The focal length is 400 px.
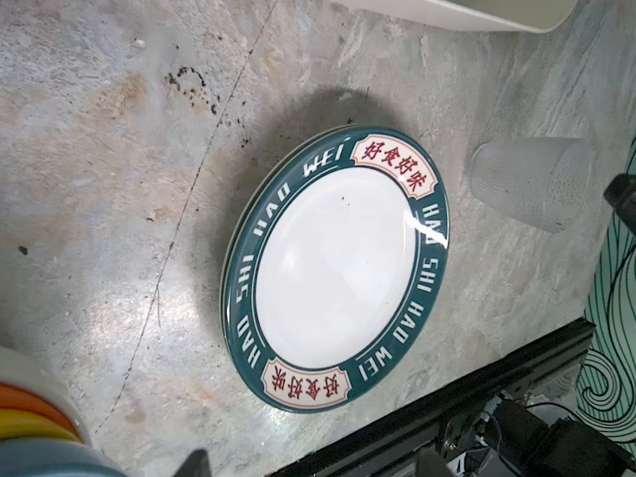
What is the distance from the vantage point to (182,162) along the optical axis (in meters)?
0.225

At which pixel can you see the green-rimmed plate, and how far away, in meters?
(338,272), 0.314 meters

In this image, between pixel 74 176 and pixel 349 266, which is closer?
pixel 74 176

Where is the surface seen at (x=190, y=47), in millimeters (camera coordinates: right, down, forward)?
(-67, -94, 211)

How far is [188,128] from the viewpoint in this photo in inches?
8.74

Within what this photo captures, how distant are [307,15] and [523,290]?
42.4cm

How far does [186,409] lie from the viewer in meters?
0.272

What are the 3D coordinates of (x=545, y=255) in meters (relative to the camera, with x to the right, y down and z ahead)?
(0.293, 0.021, 0.524)

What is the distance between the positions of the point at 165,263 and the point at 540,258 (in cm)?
46.8

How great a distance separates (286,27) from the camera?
239 mm

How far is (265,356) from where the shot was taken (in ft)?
0.897

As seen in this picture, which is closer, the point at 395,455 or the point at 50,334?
the point at 50,334

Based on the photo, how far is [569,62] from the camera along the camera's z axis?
42.8 centimetres

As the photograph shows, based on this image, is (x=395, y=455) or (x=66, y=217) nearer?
(x=66, y=217)

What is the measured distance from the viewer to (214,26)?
215 mm

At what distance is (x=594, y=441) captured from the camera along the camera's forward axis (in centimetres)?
44.4

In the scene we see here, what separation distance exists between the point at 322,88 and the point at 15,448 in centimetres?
22.8

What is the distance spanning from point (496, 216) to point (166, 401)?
354 mm
